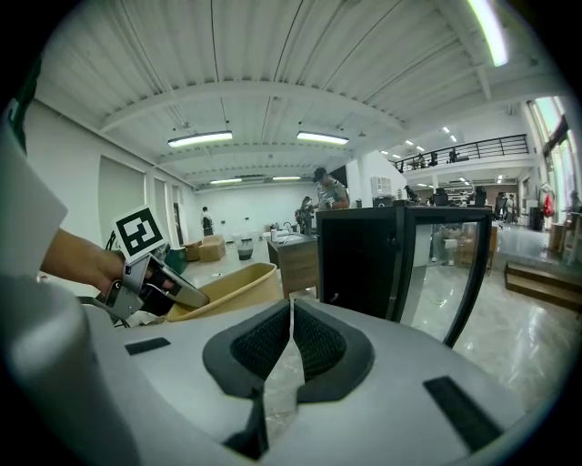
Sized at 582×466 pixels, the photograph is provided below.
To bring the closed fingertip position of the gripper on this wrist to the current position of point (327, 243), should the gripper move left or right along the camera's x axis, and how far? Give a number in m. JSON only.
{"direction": "right", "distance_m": 0.168}

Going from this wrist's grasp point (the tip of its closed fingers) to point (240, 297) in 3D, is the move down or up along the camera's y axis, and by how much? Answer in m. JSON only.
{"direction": "down", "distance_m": 0.028}

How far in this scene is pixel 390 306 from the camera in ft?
0.99

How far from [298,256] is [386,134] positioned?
12.007ft

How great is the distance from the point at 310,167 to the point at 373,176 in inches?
92.99

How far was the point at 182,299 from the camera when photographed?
16.5 cm

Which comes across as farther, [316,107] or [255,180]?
[255,180]

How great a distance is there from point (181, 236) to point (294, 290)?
4.84m

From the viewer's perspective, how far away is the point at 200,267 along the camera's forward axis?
3025mm

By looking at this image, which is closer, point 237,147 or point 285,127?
point 285,127

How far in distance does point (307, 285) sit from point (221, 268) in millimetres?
2299

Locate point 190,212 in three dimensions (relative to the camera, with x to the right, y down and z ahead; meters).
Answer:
(-4.023, -0.771, 4.717)

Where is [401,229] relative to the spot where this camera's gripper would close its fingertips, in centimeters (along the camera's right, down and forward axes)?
(25.6, -5.8, 15.8)

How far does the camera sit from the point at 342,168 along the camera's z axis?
4623 millimetres

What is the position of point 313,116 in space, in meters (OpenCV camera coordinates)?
(0.401, -2.173, 2.114)

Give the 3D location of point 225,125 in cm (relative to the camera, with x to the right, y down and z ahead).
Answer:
(-122.8, -199.2, 203.8)

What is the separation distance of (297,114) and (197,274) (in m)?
3.77

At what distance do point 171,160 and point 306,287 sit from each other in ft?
13.36

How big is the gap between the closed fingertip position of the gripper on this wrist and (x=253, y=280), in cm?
18.3

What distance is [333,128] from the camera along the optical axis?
2.57 meters

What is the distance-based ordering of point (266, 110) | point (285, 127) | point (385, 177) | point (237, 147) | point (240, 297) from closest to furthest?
point (240, 297) → point (266, 110) → point (285, 127) → point (237, 147) → point (385, 177)

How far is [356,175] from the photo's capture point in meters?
4.15

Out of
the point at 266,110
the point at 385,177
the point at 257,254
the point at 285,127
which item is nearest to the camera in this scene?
the point at 266,110

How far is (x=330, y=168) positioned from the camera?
482.9 centimetres

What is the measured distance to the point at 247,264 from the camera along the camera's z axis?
3.07 m

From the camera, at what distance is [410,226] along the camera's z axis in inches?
9.62
